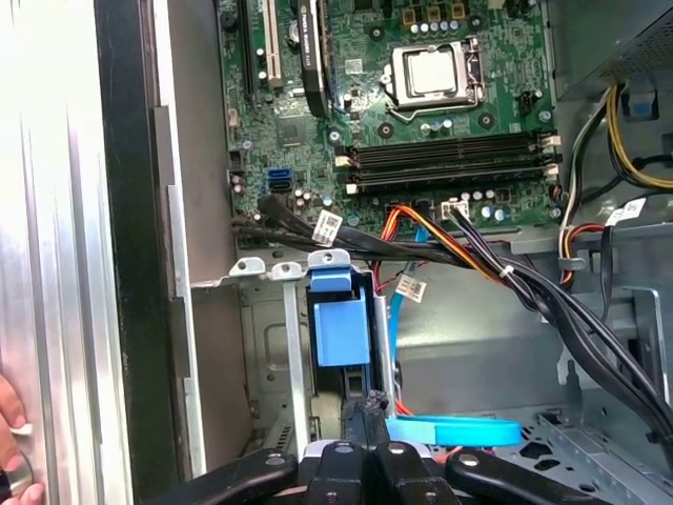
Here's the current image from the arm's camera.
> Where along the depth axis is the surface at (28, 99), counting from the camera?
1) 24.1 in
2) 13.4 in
2
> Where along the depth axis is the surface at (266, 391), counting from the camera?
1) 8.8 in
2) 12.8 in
2
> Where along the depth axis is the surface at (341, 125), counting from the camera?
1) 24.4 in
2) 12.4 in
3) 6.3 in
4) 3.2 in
2
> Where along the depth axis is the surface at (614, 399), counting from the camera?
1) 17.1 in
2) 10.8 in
2
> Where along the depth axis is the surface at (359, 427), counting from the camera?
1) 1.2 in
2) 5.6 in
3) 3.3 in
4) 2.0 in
2
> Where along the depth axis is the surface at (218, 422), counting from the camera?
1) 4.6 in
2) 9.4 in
2
